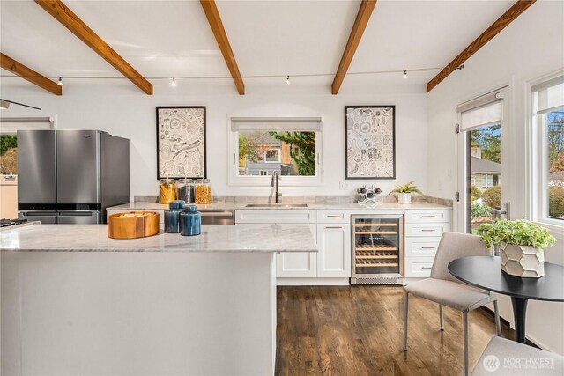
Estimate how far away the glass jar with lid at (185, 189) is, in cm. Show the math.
Endpoints: (186, 178), (186, 203)
True size ≈ 31.7 cm
Apparent size = 203 − 178 = 25 px
Focal length ≈ 300 px
Depth = focal length × true size / apparent size = 300 × 31.7 / 25 = 380.4 cm
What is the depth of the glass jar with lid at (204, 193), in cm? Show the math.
Endpoints: (203, 179), (203, 204)
True size ≈ 31.8 cm
Apparent size = 204 − 179 = 25 px
Depth = focal length × true size / apparent size = 300 × 31.8 / 25 = 381.6 cm
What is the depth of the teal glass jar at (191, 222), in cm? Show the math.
Endpoints: (190, 204), (190, 236)
True size ≈ 18.2 cm
Apparent size = 236 − 204 = 32 px
Depth = focal length × true size / apparent size = 300 × 18.2 / 32 = 170.6 cm
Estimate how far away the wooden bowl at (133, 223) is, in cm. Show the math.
Endpoints: (107, 226), (159, 223)
True size ≈ 28.9 cm
Apparent size = √((159 − 107)² + (226 − 223)²) = 52 px
Depth = focal length × true size / apparent size = 300 × 28.9 / 52 = 166.7 cm
